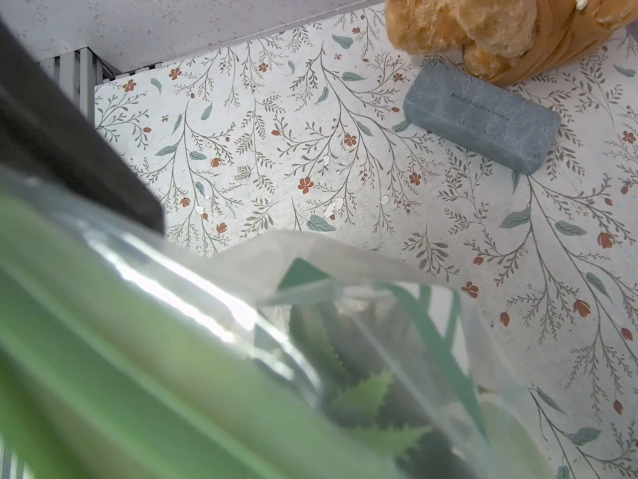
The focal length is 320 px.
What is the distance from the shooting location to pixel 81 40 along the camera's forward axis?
18.76 inches

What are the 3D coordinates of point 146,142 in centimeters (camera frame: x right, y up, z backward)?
(-21.8, 11.6, -42.1)

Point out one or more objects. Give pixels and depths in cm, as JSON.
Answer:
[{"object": "grey block", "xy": [479, 123], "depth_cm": 32.6}]

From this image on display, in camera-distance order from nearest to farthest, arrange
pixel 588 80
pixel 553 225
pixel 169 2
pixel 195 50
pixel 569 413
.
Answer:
pixel 569 413
pixel 553 225
pixel 588 80
pixel 169 2
pixel 195 50

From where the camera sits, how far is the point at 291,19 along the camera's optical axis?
0.513m

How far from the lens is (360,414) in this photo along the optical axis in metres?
0.065

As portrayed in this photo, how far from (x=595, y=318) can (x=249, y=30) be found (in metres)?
0.589

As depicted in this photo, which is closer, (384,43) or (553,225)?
(553,225)

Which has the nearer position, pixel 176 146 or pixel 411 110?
pixel 411 110

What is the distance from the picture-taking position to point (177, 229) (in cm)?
37.8

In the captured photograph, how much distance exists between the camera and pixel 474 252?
0.320 metres

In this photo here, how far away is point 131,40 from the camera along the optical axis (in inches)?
19.30

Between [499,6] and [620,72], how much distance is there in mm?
268

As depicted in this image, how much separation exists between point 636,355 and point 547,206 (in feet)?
0.498

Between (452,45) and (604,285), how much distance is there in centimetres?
28.8

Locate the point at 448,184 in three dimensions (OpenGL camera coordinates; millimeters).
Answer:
(150, 59, -347)

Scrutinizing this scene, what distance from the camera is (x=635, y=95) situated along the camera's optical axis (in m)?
0.345

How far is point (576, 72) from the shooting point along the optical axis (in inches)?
14.39
